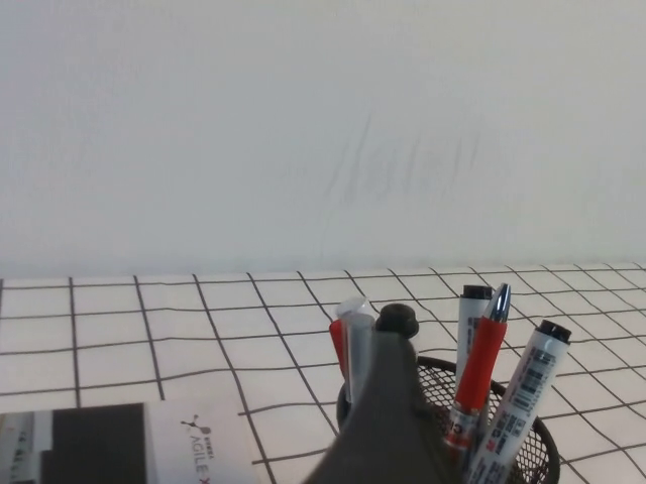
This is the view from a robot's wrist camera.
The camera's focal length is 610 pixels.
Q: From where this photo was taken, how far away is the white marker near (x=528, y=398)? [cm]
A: Roughly 26.3 cm from the viewpoint.
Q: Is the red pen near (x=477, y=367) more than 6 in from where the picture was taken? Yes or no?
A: yes
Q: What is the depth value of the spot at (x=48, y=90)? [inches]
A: I'd estimate 16.9 in.
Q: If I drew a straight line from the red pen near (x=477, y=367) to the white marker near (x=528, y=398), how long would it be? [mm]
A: About 24 mm apart.
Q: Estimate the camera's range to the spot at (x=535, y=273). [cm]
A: The depth is 70.1 cm.
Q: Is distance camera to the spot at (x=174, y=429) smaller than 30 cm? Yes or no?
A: no
